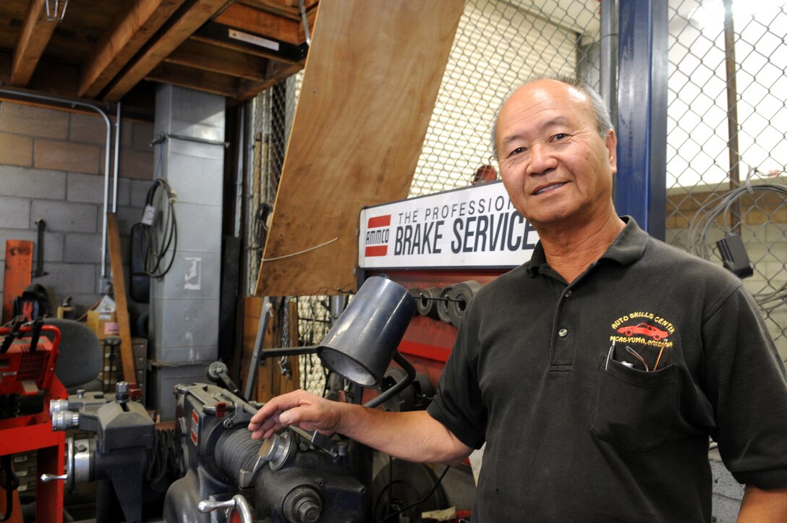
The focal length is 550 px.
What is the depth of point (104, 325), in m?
4.387
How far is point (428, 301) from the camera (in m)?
1.796
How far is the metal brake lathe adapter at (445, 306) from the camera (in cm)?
170.5
